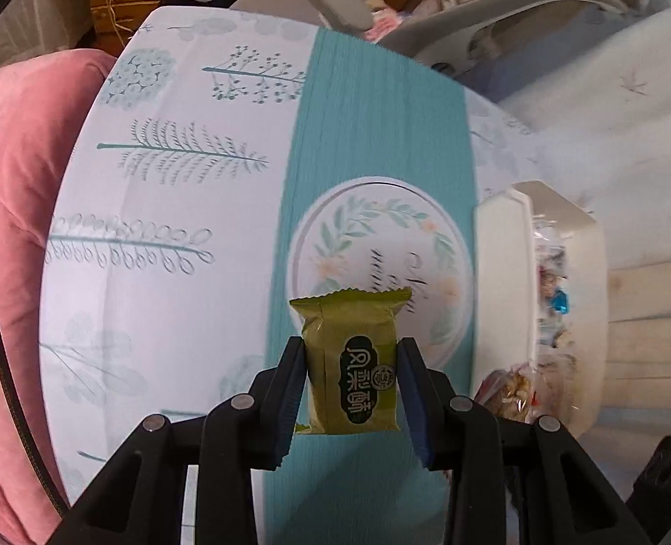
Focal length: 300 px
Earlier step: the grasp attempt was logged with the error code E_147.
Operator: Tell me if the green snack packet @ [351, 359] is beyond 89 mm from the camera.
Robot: yes
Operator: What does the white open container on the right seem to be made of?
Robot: It seems to be made of plastic.
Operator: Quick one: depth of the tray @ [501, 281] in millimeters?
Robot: 280 mm
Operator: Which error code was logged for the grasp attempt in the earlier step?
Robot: The error code logged for the grasp attempt was E_147.
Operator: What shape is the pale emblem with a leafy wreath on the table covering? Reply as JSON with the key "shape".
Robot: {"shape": "circle"}
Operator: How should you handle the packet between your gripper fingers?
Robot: Hold it gently so that the wrapper doesn't burst and the contents aren't crushed.
